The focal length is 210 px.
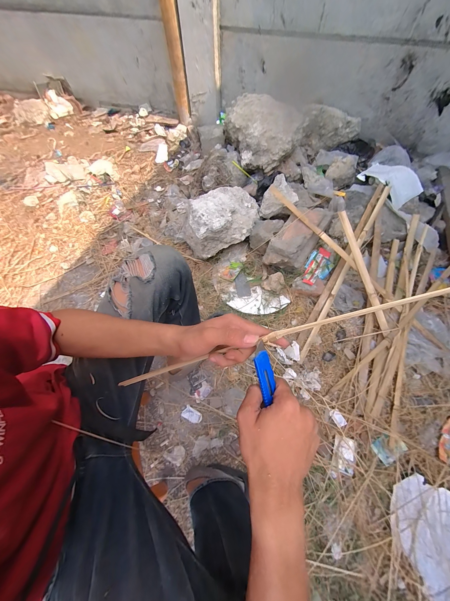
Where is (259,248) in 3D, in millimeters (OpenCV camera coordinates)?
(150, -228, 921)

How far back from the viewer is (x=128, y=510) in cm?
35.6

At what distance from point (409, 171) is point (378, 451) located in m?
1.23

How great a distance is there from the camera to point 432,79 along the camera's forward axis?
3.027 ft

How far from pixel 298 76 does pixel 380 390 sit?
1506 millimetres

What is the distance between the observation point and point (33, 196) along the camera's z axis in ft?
3.58

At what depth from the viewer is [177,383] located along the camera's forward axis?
79.4 centimetres

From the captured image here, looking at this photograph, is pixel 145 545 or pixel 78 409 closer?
pixel 145 545

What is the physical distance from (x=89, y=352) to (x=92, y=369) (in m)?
0.11

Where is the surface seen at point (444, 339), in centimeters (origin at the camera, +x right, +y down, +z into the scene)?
(79.8, 14.0, 76.9)

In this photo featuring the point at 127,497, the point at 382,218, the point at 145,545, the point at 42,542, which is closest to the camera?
the point at 42,542

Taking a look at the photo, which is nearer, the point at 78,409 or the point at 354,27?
the point at 78,409

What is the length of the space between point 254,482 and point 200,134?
149.5 centimetres

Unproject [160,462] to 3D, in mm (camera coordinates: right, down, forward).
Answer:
(-208, 525, 684)

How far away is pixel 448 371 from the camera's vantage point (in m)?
0.71

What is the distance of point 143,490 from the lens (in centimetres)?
38.9

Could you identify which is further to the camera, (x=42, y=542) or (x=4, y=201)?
(x=4, y=201)

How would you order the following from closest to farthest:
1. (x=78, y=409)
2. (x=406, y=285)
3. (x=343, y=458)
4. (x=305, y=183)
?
(x=78, y=409)
(x=343, y=458)
(x=406, y=285)
(x=305, y=183)

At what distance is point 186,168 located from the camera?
3.968 feet

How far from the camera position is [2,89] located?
140.7 centimetres

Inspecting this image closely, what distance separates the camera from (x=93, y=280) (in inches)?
36.73

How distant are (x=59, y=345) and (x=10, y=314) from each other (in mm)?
80

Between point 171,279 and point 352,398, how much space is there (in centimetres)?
73.7
